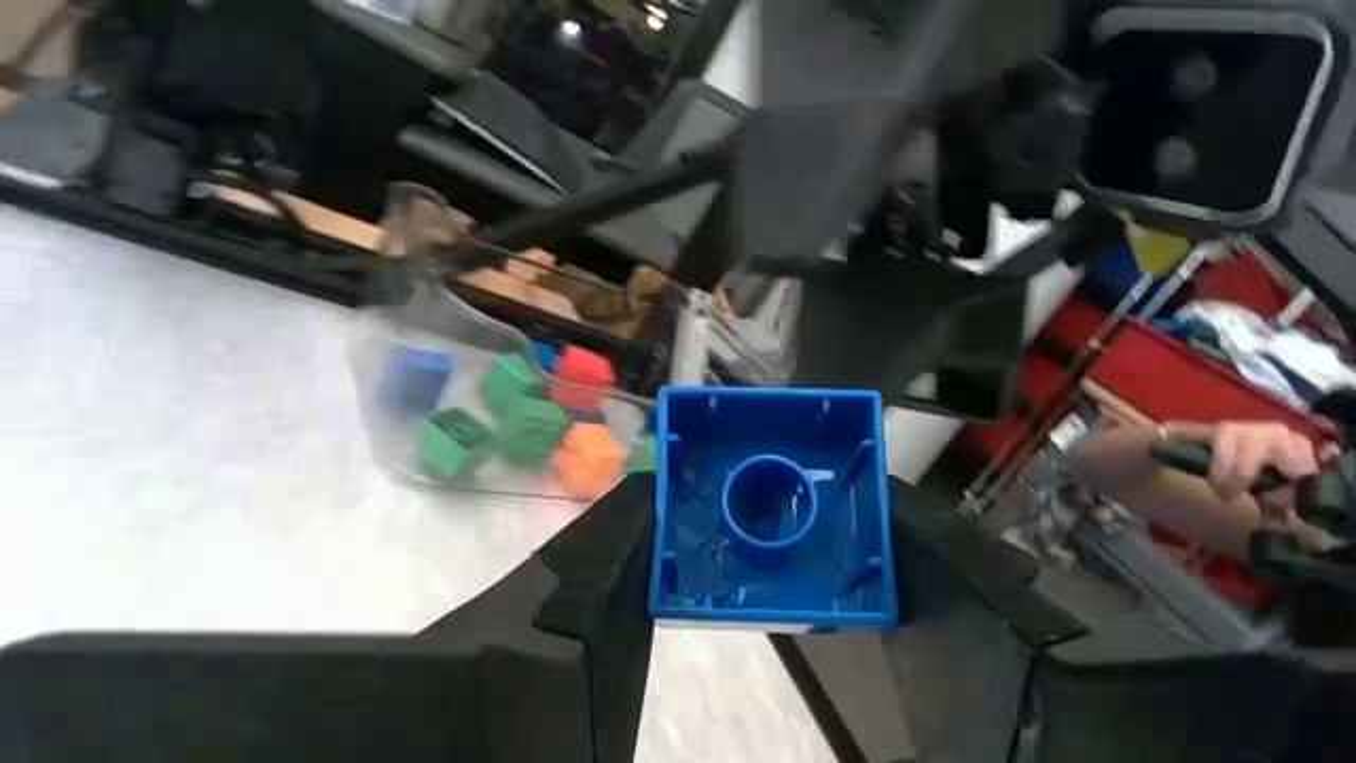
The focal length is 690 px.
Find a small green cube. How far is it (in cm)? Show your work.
Location: (534, 422)
Edge pixels: (503, 432), (564, 432)
Size in pixels = 564 - 503 = 61 px
True size: about 3.4 cm
Depth = focal length * true size / size in pixels = 690 * 3.4 / 61 = 38.5 cm
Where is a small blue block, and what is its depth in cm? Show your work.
Location: (774, 554)
Edge pixels: (773, 388), (773, 626)
Size in pixels = 626 - 388 = 238 px
True size: about 3.4 cm
Depth = focal length * true size / size in pixels = 690 * 3.4 / 238 = 9.9 cm
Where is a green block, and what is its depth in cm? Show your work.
Location: (454, 437)
Edge pixels: (424, 419), (477, 465)
Size in pixels = sqrt((477 - 424)^2 + (465 - 419)^2) = 70 px
True size: about 3.6 cm
Depth = focal length * true size / size in pixels = 690 * 3.6 / 70 = 35.5 cm
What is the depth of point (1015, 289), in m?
0.17
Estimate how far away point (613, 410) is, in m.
0.39
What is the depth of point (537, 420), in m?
0.37
